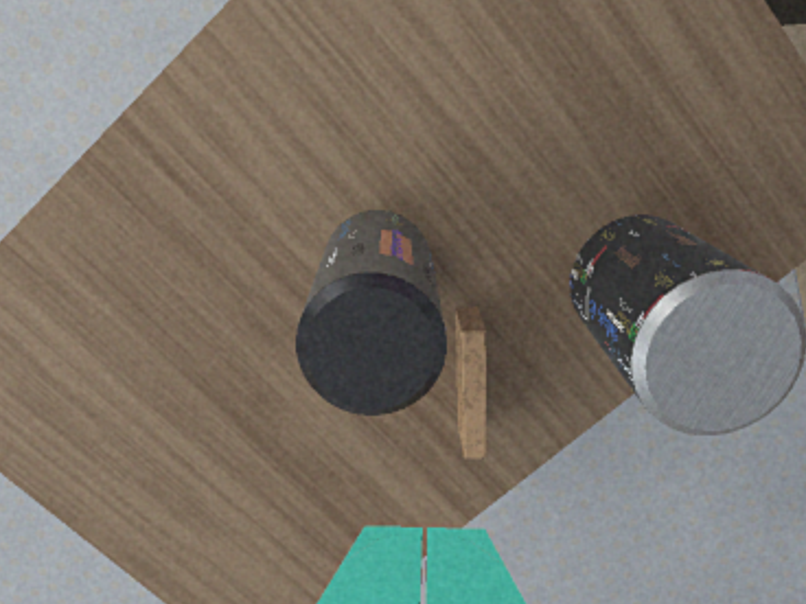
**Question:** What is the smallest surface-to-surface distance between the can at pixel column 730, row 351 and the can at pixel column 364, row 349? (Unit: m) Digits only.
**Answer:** 0.070

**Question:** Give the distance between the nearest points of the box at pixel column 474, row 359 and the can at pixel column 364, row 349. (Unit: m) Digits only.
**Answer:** 0.019

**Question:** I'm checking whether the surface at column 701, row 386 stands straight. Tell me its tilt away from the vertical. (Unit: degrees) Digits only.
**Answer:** 90

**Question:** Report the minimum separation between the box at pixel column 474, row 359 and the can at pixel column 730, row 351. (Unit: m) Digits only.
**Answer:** 0.047

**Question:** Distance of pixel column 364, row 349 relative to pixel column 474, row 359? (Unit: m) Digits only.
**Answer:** 0.111

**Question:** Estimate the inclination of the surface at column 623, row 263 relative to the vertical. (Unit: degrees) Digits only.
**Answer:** 0

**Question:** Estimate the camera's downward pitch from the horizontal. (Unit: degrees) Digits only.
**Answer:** 74

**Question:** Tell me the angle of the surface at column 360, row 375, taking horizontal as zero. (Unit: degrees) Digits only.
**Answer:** 0

